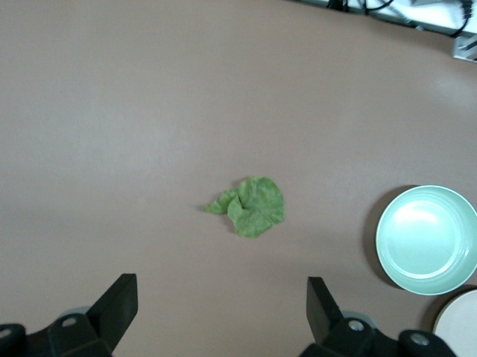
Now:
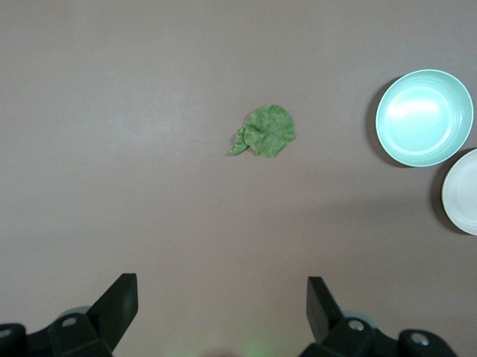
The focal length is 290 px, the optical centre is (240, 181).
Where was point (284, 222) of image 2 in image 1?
[244, 316]
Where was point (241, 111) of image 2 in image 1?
[230, 172]
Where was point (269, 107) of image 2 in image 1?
[259, 179]
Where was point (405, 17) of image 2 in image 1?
[428, 125]
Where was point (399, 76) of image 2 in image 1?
[411, 185]
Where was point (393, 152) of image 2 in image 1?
[388, 267]
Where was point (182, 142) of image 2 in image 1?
[149, 188]
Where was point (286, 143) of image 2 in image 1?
[272, 224]
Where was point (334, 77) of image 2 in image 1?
[342, 165]
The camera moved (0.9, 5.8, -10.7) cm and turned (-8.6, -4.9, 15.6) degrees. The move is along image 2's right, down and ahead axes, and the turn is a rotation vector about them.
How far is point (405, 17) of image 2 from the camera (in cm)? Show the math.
In image 1: (428, 125)
Lens distortion: small
Without the rotation = (428, 125) rotated by (8.6, 4.9, -15.6) degrees = (446, 14)
Parallax in x = 446 - 405 = 41 px
Pixels from centre = 446 - 240 = 206 px
Depth = (focal length * move right - pixels from centre * move ahead) / parallax = (290 * 0.9 - 206 * (-10.7)) / 41 = (261 - (-2204.2)) / 41 = 2465.2 / 41 = 60.1 cm
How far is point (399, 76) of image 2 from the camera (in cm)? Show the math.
In image 1: (411, 185)
Lens distortion: small
Without the rotation = (411, 185) rotated by (8.6, 4.9, -15.6) degrees = (438, 87)
Parallax in x = 438 - 399 = 39 px
Pixels from centre = 438 - 240 = 198 px
Depth = (focal length * move right - pixels from centre * move ahead) / parallax = (290 * 0.9 - 198 * (-10.7)) / 39 = (261 - (-2118.6)) / 39 = 2379.6 / 39 = 61.0 cm
